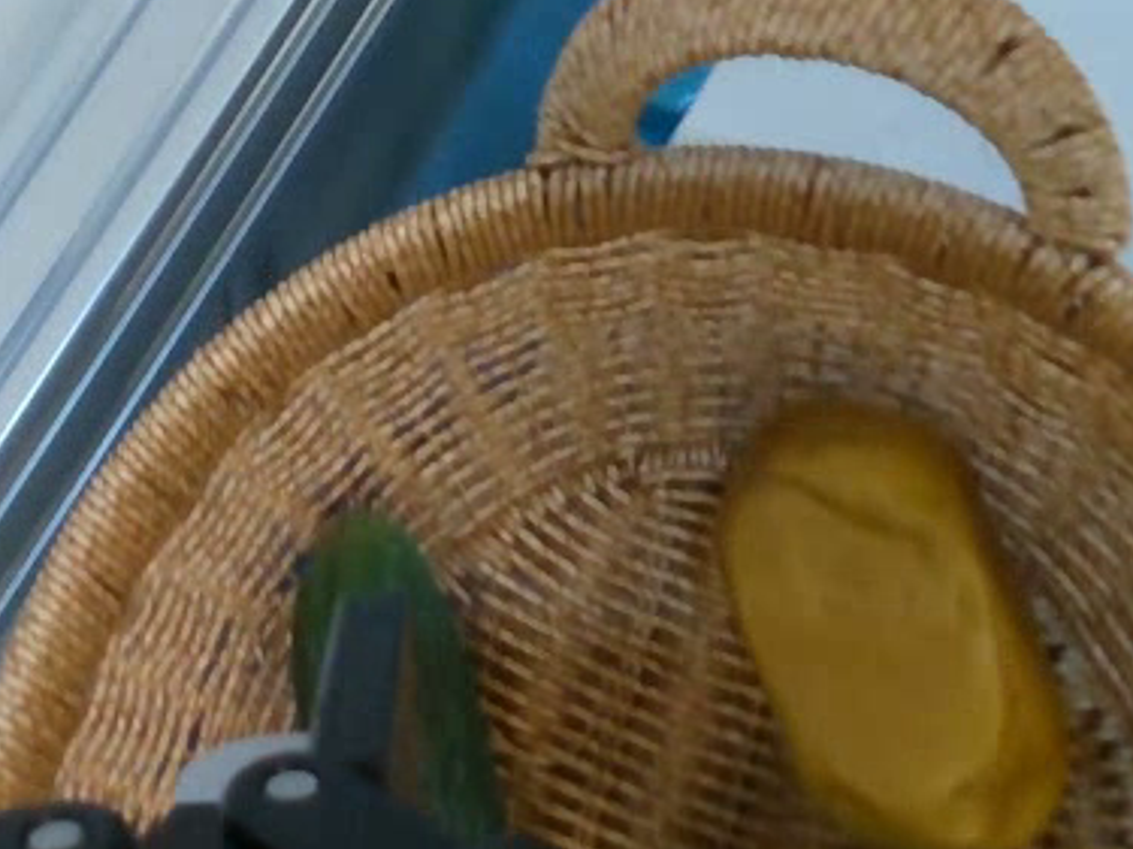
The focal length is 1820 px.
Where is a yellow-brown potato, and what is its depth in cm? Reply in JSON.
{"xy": [910, 687], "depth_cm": 32.1}
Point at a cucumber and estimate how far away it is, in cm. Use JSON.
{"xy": [367, 554], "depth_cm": 38.1}
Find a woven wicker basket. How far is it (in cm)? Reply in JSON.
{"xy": [536, 364], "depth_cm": 39.3}
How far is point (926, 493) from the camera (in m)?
0.333
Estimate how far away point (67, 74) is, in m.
0.536
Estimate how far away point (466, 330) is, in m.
0.386
